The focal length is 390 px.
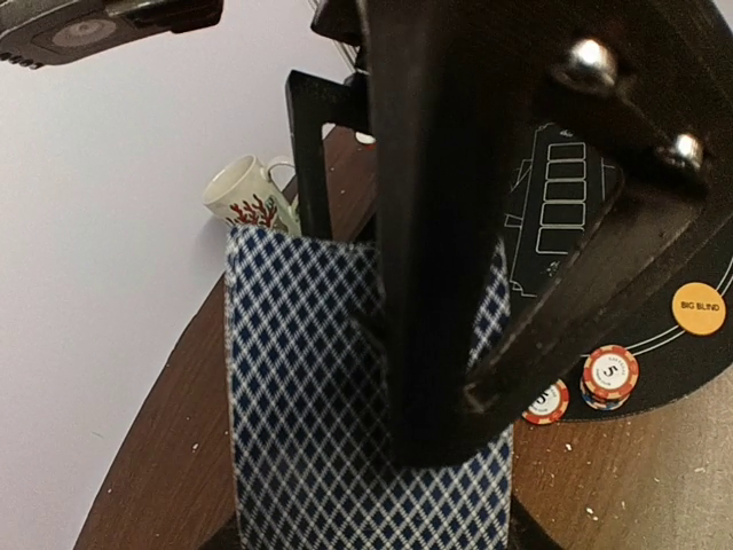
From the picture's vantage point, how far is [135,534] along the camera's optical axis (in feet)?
1.160

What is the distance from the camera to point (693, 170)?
0.038 m

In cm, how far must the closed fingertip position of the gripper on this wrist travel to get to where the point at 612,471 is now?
21.3

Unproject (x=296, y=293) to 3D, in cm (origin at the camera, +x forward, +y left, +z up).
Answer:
(7.7, 1.7, -0.2)

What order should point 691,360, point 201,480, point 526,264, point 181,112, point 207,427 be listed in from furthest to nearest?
point 181,112 > point 207,427 > point 201,480 > point 526,264 > point 691,360

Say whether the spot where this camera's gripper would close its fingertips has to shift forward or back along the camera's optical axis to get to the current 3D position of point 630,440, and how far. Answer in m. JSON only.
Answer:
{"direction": "forward", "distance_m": 0.123}

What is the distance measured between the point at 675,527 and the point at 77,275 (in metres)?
0.683

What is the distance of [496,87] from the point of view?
2.7 centimetres

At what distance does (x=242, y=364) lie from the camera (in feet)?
0.224

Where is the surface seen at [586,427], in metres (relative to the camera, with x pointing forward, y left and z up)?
(0.238, -0.151, -0.102)

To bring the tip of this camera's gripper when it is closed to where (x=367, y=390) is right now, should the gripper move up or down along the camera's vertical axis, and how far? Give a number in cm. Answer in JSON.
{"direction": "up", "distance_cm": 3.2}

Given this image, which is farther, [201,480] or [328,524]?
[201,480]

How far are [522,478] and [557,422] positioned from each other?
0.159 ft

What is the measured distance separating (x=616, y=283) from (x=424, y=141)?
0.037m

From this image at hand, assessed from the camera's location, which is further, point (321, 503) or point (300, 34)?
point (300, 34)

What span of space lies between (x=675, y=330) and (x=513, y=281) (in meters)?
0.153

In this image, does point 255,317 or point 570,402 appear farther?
point 570,402

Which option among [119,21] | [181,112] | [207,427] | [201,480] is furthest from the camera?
[181,112]

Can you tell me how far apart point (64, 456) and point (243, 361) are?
60.3cm

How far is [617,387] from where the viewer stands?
218 mm

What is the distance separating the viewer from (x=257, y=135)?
24.56 inches

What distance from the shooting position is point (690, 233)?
1.68 inches

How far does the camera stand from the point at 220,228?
0.596 meters

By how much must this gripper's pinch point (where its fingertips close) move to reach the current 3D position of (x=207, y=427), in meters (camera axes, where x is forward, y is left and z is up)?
(0.315, 0.203, -0.116)

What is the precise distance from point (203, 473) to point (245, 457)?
1.300 ft

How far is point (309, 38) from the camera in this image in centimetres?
67.5

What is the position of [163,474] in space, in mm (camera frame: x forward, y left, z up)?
(396, 271, -238)
